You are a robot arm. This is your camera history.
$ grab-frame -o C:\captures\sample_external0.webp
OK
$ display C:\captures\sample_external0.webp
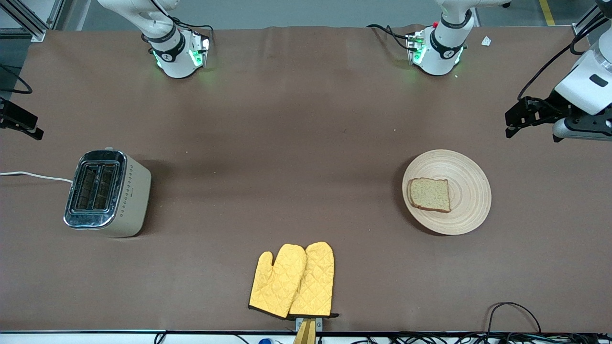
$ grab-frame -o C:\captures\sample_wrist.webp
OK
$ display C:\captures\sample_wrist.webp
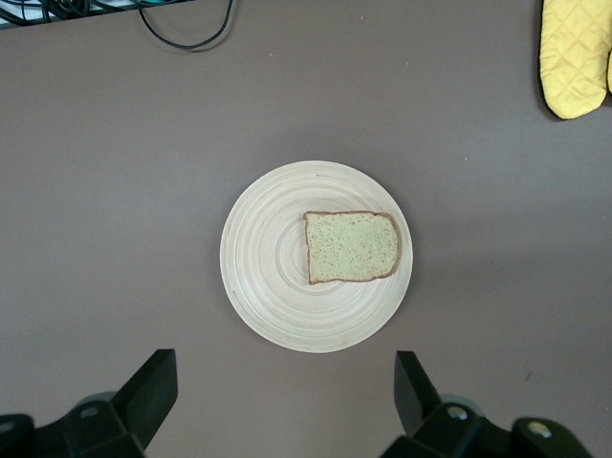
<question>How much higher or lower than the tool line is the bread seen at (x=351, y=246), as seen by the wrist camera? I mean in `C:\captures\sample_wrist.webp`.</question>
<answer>Target offset 0.5 cm up.</answer>
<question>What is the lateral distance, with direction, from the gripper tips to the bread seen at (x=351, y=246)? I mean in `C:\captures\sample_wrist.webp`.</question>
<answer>Should be 7.6 cm to the right.</answer>
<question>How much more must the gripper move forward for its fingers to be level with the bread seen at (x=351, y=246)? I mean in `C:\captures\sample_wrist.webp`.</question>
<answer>Roughly 41.7 cm ahead of the tips.</answer>
